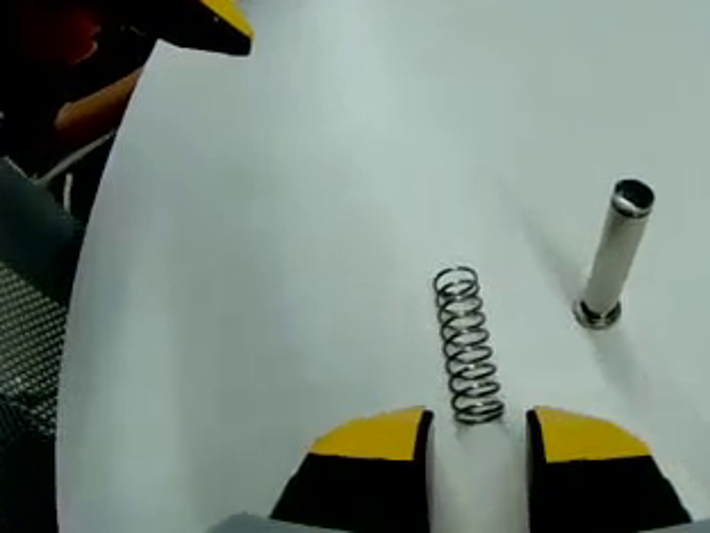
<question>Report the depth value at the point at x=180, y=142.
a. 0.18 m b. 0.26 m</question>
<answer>b</answer>
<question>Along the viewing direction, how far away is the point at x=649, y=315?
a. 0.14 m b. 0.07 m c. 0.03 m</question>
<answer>a</answer>
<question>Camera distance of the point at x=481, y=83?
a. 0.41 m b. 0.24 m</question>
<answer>b</answer>
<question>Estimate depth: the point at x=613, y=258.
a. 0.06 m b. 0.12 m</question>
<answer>b</answer>
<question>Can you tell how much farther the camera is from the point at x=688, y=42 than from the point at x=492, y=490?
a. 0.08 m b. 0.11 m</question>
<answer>b</answer>
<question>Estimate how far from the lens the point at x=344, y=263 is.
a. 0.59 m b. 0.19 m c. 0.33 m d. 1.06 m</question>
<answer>b</answer>
